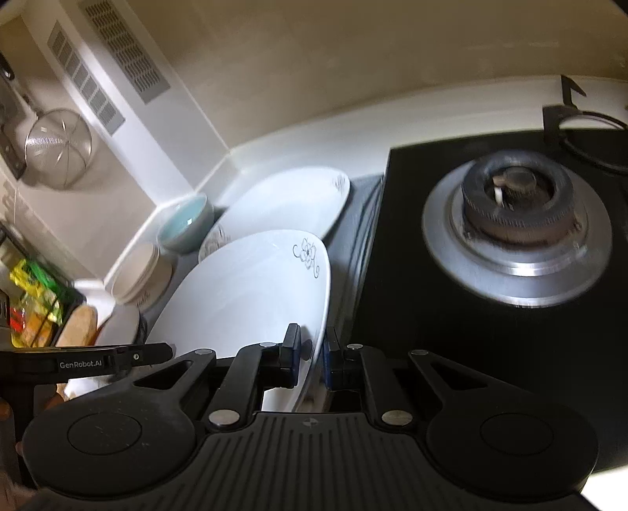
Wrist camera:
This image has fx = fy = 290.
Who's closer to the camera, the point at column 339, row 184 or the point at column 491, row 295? the point at column 491, row 295
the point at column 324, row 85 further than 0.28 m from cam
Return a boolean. true
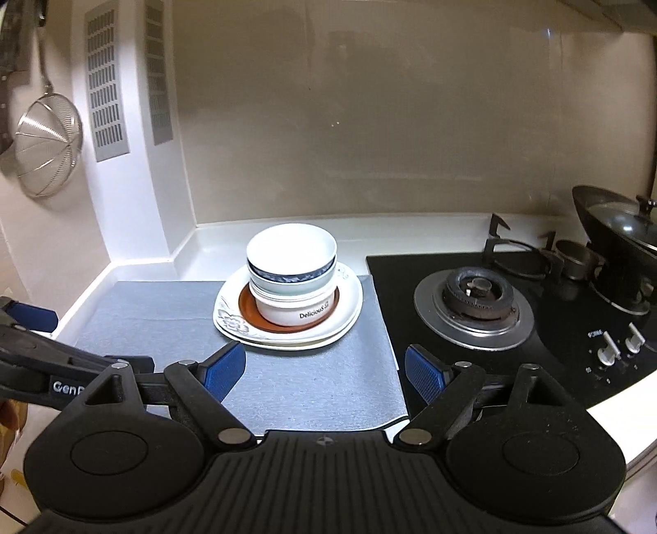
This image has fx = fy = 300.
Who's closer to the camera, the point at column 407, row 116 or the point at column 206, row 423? the point at column 206, row 423
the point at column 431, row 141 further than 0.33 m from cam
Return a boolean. true
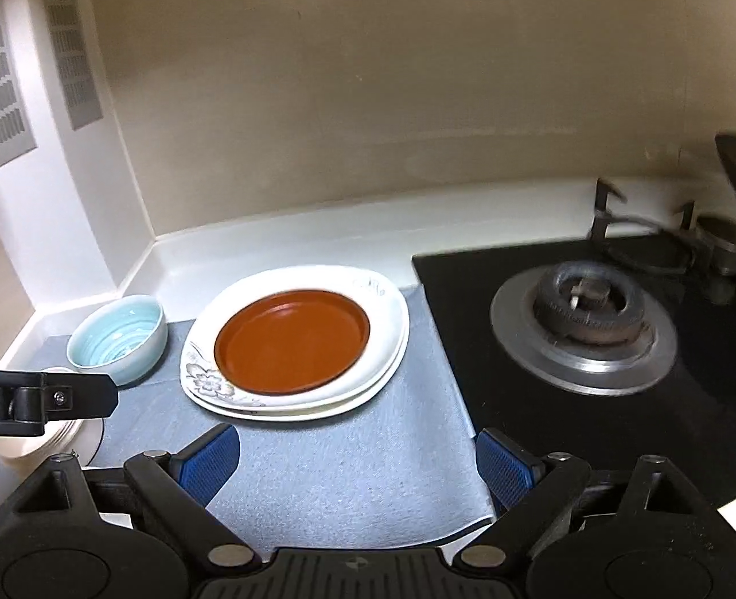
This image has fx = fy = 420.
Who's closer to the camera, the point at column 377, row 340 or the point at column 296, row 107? the point at column 377, row 340
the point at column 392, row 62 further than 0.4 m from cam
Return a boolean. true
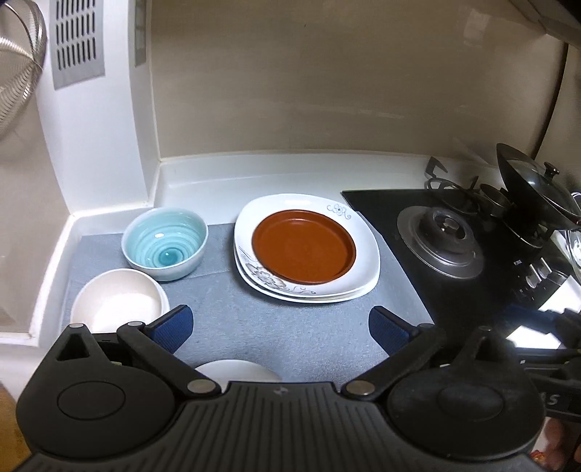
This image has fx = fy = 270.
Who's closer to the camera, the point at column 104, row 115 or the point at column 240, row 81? the point at column 104, row 115
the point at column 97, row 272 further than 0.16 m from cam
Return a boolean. true
